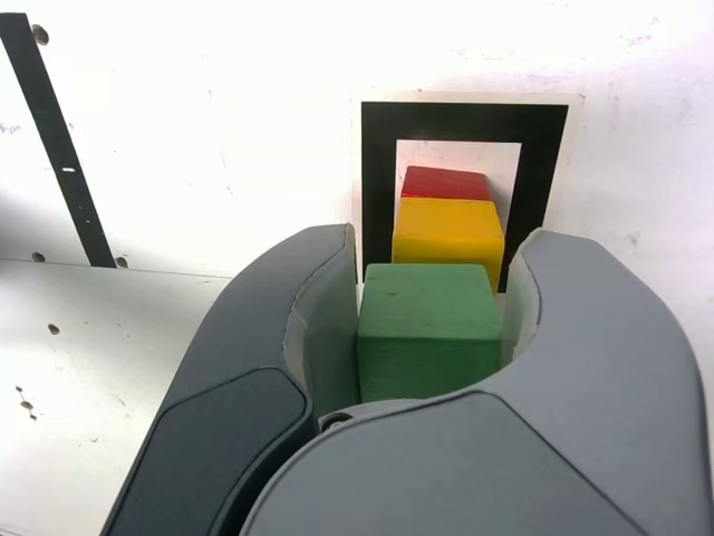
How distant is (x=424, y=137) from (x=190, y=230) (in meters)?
0.153

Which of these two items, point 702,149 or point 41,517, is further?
point 41,517

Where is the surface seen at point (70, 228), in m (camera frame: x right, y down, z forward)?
(-0.187, -0.027, 0.285)

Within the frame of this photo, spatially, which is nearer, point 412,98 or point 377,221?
point 412,98

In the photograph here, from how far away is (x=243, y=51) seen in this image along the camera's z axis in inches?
8.38

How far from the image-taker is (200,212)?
263mm

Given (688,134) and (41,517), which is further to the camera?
(41,517)

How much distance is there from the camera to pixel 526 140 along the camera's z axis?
0.213 metres

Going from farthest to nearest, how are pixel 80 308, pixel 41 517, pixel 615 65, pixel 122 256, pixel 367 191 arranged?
1. pixel 41 517
2. pixel 80 308
3. pixel 122 256
4. pixel 367 191
5. pixel 615 65

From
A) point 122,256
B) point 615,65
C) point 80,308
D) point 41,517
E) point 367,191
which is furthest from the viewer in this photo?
point 41,517

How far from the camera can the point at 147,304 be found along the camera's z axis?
30.9 cm

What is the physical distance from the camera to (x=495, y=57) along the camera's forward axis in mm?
197

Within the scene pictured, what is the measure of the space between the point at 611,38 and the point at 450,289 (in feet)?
0.469

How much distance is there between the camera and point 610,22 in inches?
7.21

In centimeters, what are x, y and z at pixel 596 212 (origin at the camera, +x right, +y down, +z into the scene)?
(12.6, -2.9, 22.5)

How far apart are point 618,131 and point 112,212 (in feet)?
0.945

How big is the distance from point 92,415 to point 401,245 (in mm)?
367

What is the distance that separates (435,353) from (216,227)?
0.618 ft

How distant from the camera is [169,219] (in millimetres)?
269

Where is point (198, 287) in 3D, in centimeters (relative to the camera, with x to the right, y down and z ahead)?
(-10.5, 1.3, 29.3)

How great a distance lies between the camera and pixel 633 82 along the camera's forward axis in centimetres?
19.3

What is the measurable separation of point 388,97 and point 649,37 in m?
0.114

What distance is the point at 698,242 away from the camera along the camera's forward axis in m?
0.225
